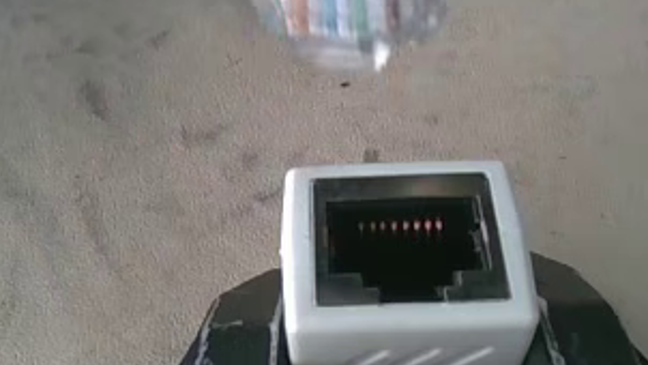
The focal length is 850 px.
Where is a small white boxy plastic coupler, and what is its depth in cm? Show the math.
Location: (402, 323)
Edge pixels: (285, 333), (536, 321)
Apparent span = √((536 − 285)² + (333 − 321)²) = 251 px
Real span ≈ 2.1 cm
Depth = focal length × real span / apparent span = 850 × 2.1 / 251 = 7.1 cm
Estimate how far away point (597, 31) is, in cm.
12.7
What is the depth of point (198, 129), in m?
0.121
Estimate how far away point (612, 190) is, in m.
0.113
